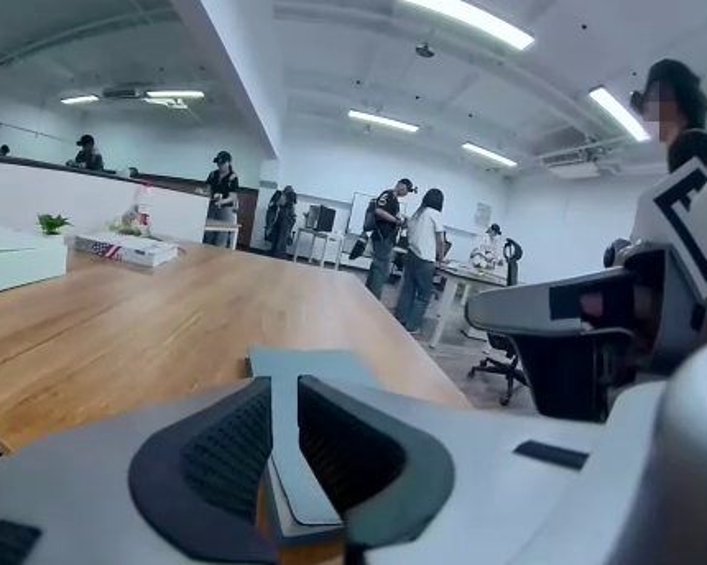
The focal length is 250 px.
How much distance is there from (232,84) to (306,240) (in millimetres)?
3475

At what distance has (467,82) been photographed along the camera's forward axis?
3.07 metres

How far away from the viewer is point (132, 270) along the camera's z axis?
1.290ft

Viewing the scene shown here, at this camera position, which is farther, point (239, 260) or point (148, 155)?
point (148, 155)

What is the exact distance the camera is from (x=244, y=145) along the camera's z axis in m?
4.21

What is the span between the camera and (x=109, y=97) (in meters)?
2.38

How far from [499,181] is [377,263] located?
15.029 feet

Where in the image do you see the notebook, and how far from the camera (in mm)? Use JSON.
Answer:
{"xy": [318, 363], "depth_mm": 297}

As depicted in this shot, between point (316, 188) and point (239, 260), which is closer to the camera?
point (239, 260)

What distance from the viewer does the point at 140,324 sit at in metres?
0.25

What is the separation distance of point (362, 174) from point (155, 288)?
5140 mm

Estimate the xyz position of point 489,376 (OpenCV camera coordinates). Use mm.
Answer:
(1228, 837, 2178)

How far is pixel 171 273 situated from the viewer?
1.492 feet

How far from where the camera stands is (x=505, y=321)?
15.1 centimetres

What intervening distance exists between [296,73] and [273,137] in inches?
46.19

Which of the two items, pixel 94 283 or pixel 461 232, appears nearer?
pixel 94 283

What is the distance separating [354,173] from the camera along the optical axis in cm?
491.1

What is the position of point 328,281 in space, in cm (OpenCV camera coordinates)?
(-8.0, -0.2, 80.3)
